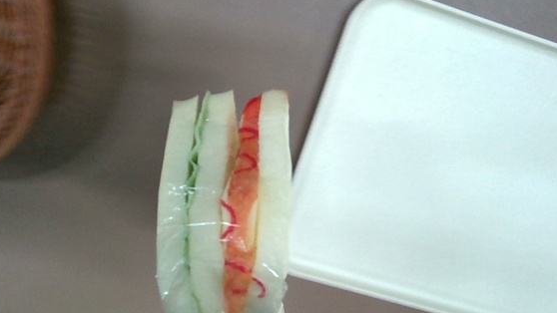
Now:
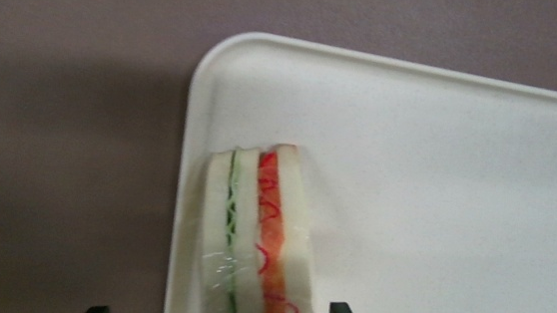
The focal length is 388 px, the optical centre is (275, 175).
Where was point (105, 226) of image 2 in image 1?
hidden
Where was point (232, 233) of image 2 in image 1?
moved
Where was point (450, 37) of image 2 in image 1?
[529, 10]
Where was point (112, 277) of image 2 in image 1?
hidden
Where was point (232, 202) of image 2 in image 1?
moved
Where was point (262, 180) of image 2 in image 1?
moved
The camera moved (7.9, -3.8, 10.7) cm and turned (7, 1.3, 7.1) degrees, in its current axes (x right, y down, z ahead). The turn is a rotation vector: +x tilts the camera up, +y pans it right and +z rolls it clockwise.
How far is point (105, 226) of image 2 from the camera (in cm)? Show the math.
Same point in image 1: hidden, so can't triangulate
Depth ≈ 23.3 cm
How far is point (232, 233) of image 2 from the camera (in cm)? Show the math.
Same point in image 1: it moved, so can't triangulate
Depth ≈ 17.1 cm
